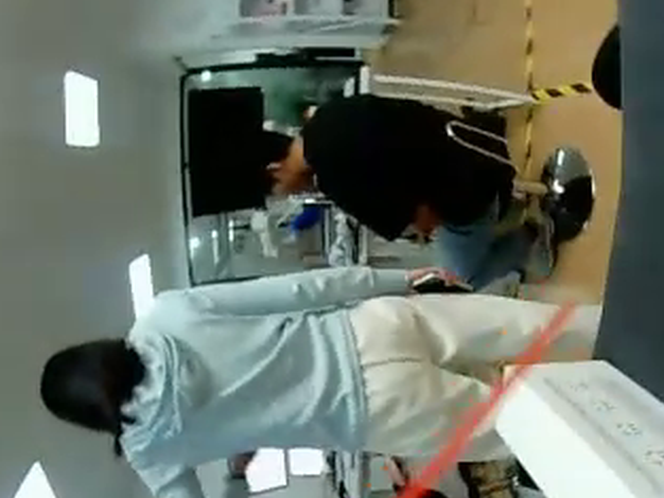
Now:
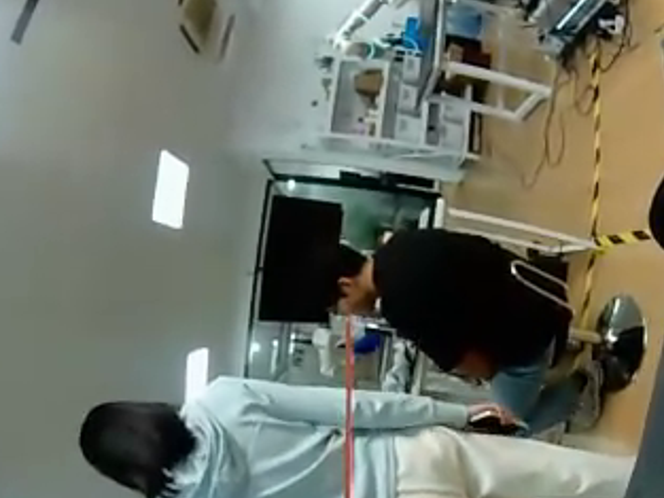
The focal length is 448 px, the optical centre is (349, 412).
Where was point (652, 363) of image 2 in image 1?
[606, 219]
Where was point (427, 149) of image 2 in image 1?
[345, 19]
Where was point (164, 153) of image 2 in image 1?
[68, 75]
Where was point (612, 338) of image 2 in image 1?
[558, 188]
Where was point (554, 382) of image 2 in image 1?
[503, 234]
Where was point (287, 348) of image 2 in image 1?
[227, 236]
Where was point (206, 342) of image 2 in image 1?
[145, 248]
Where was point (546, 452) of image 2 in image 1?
[505, 307]
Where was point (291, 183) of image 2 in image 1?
[206, 74]
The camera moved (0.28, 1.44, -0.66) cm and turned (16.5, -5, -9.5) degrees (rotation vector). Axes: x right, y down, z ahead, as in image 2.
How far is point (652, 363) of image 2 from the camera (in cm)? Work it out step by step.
In image 1: (606, 219)
Lens distortion: too large to triangulate
Estimated depth ≈ 128.1 cm
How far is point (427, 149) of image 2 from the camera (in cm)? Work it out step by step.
In image 1: (345, 19)
Lens distortion: too large to triangulate
Estimated depth ≈ 371.6 cm
